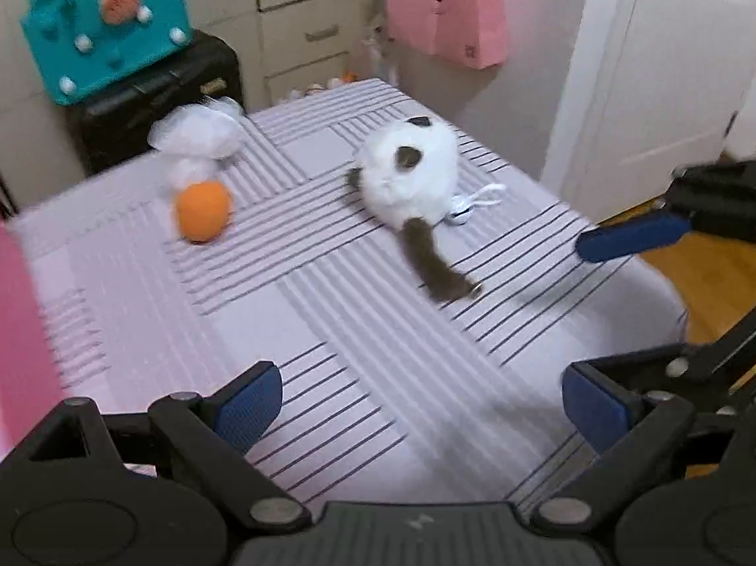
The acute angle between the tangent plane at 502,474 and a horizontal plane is 0 deg.
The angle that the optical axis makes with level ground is 50 deg.
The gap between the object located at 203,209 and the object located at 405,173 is 0.088 m.
